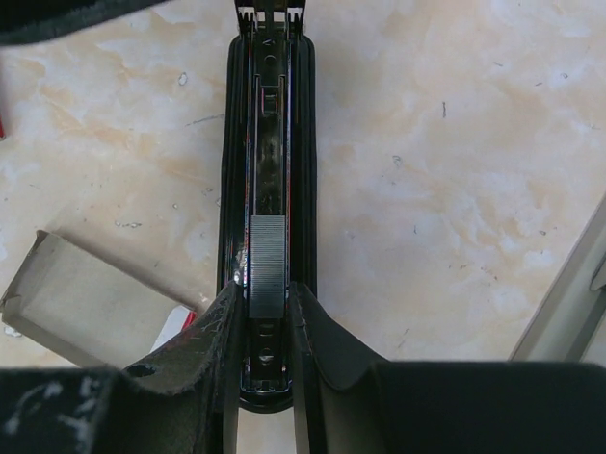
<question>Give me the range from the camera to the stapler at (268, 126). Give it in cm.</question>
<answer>The depth of the stapler at (268, 126) is 14.8 centimetres.</answer>
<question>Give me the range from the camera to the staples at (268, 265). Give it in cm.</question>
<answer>The depth of the staples at (268, 265) is 13.9 centimetres.</answer>
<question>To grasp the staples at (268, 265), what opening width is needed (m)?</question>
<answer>The staples at (268, 265) measures 0.012 metres across.</answer>
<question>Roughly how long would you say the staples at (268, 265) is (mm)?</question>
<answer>Along its longest axis, the staples at (268, 265) measures 34 millimetres.</answer>
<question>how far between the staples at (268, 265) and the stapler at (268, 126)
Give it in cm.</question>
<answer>The real-world distance between the staples at (268, 265) and the stapler at (268, 126) is approximately 5.0 centimetres.</answer>
